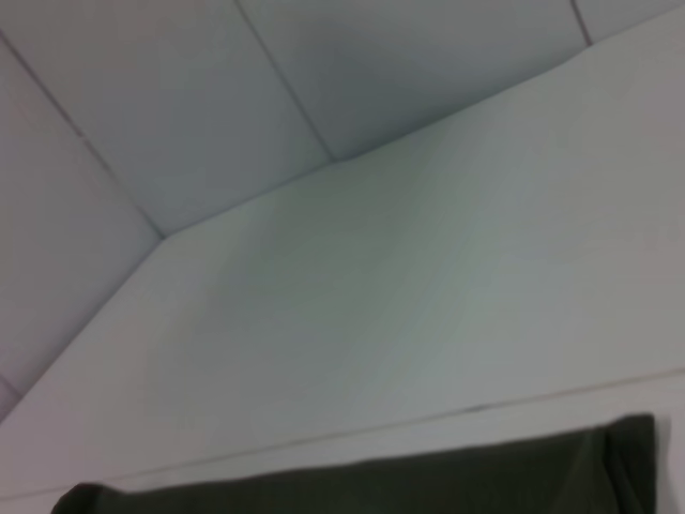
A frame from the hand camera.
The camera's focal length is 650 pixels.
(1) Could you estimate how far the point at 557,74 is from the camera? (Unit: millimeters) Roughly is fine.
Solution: The point at 557,74 sits about 792 millimeters away.
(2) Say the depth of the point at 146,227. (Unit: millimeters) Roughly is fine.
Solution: 1146 millimeters.
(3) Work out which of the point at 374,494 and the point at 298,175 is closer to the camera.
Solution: The point at 374,494 is closer.
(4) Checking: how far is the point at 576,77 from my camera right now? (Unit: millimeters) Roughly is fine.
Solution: About 757 millimeters.
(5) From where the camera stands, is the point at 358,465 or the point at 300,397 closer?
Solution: The nearer one is the point at 358,465.
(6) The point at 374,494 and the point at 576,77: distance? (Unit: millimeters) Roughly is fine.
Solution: roughly 568 millimeters
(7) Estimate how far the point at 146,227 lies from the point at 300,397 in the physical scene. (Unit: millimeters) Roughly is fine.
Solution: 727 millimeters
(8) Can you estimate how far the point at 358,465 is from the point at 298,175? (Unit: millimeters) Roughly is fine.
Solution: roughly 663 millimeters
